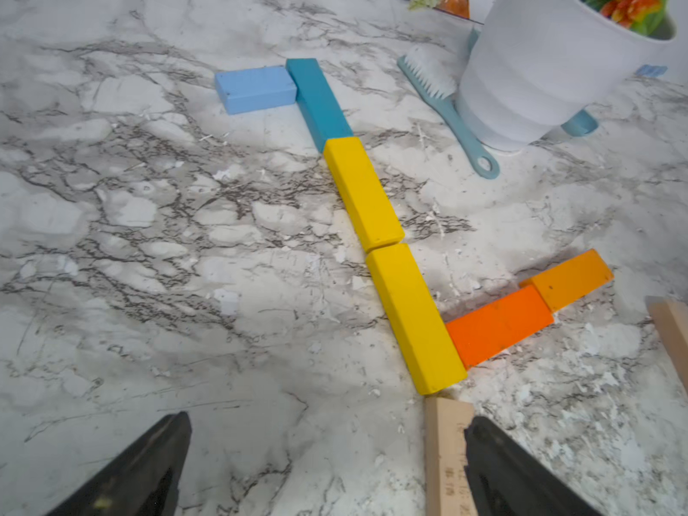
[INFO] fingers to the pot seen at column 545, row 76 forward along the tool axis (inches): 8
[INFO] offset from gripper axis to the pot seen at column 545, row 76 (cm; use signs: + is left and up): (-17, 11)
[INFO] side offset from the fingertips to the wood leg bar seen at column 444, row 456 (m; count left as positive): -0.07
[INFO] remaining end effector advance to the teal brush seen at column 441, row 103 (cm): 28
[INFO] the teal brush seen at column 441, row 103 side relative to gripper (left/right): right
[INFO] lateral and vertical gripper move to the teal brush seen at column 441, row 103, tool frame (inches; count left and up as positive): (-5, 4)
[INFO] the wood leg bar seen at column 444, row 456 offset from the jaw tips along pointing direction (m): 0.03
